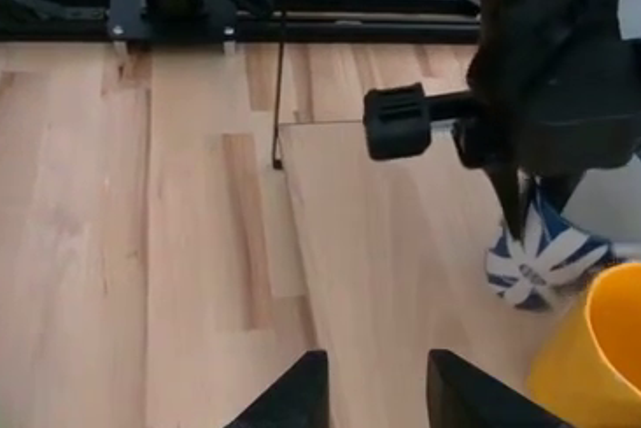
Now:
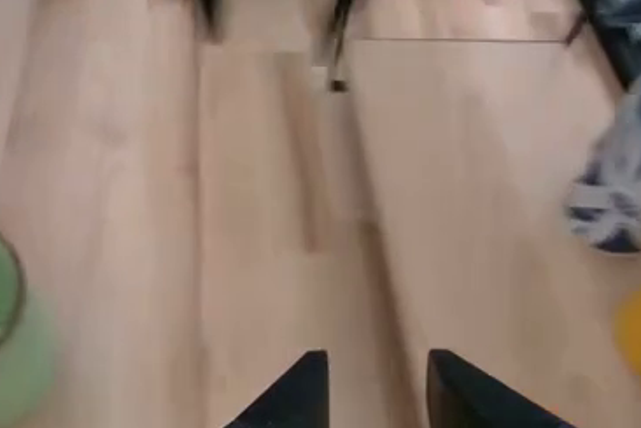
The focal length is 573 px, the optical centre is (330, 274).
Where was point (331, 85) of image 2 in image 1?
[273, 163]
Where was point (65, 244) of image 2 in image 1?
[18, 332]
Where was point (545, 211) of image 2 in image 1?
[469, 277]
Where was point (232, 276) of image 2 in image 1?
[176, 355]
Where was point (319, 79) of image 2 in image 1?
[263, 158]
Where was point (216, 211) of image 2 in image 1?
[162, 292]
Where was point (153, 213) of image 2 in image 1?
[102, 297]
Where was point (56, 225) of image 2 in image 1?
[10, 313]
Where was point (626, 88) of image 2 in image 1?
hidden
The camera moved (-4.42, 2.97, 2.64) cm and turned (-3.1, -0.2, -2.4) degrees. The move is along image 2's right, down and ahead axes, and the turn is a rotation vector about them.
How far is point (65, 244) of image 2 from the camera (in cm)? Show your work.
Match in image 1: (18, 332)
Lens distortion: small
With the camera's turn undone = (18, 332) rotated by (3.1, 0.2, 2.4) degrees = (20, 288)
Parallax in x = 20 - 65 = -45 px
Pixels from centre = 20 - 330 = -310 px
Depth = (focal length · move right - pixels from centre · move ahead) / parallax = (573 · (-4.42) - (-310) · 2.64) / (-45) = (-2532.66 - (-818.4)) / (-45) = -1714.26 / (-45) = 38.1 cm
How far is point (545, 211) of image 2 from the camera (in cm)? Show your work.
Match in image 1: (469, 277)
Lens distortion: small
With the camera's turn undone = (469, 277) rotated by (3.1, 0.2, 2.4) degrees = (472, 252)
Parallax in x = 472 - 545 = -73 px
Pixels from centre = 472 - 330 = 142 px
Depth = (focal length · move right - pixels from centre · move ahead) / parallax = (573 · (-4.42) - 142 · 2.64) / (-73) = (-2532.66 - 374.88) / (-73) = -2907.54 / (-73) = 39.8 cm
